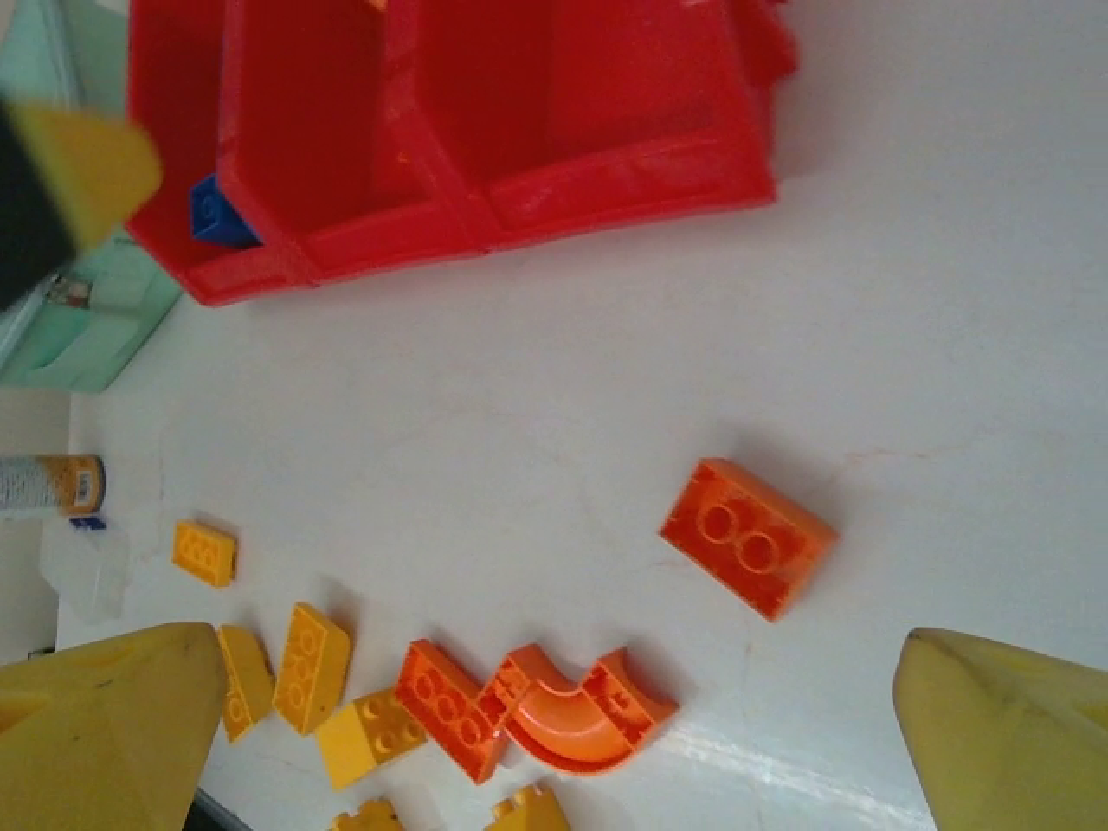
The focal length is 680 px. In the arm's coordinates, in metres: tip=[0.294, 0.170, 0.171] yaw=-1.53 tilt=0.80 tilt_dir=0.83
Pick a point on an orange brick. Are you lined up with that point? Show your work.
Orange brick: pixel (748, 537)
Where the gripper would land, going straight down: (830, 553)
Gap right in the image: about -0.025 m
Gap up in the image: about 0.004 m
Image right, in the arm's axes = (cos(yaw), sin(yaw)) = (cos(-1.53), sin(-1.53)) = (0.041, -0.999)
Image up, in the arm's axes = (-sin(yaw), cos(yaw)) = (0.999, 0.041)
Move = gap right * image right + gap up * image up = -0.025 * (0.041, -0.999) + 0.004 * (0.999, 0.041) = (0.003, 0.025) m
Goal = tip + move = (0.294, 0.170) + (0.003, 0.025) = (0.297, 0.195) m
Length of the move = sqrt(0.003^2 + 0.025^2) = 0.025 m
Lined up (within 0.02 m)? 0.025 >= 0.02, so no
